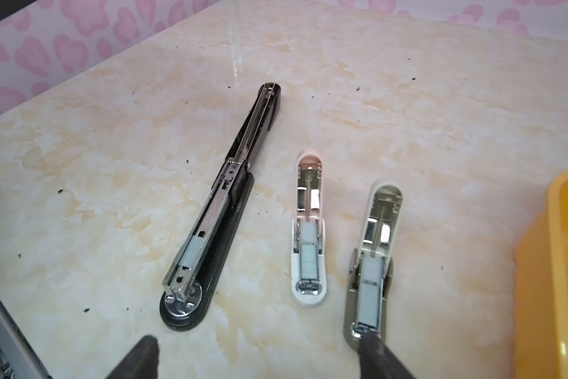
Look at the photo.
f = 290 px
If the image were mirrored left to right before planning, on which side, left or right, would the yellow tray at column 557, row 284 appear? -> left
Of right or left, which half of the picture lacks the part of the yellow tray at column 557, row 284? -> left
